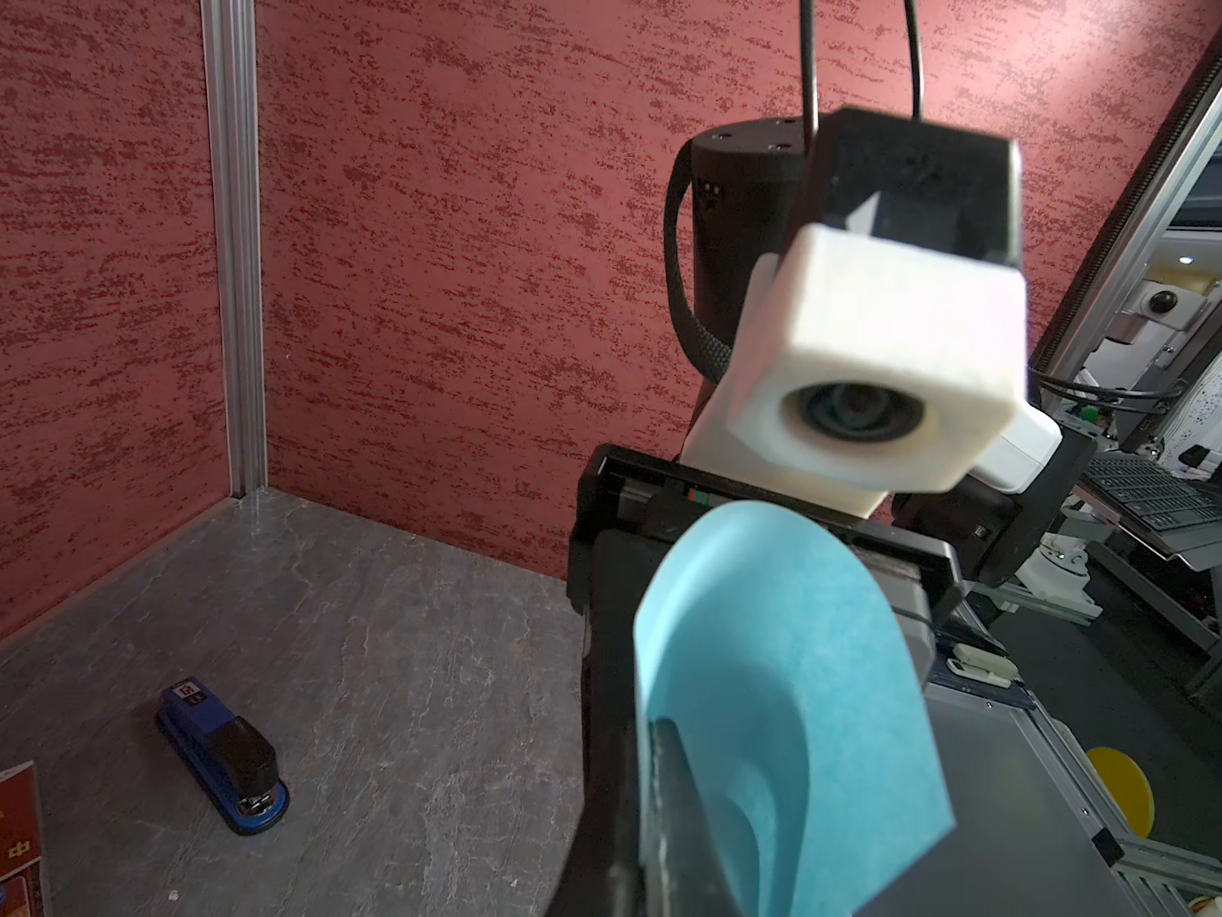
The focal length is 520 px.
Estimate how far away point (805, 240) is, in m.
0.071
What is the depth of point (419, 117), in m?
0.603
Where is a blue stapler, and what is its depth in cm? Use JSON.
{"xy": [227, 753], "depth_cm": 42.2}
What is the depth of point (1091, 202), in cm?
59.2
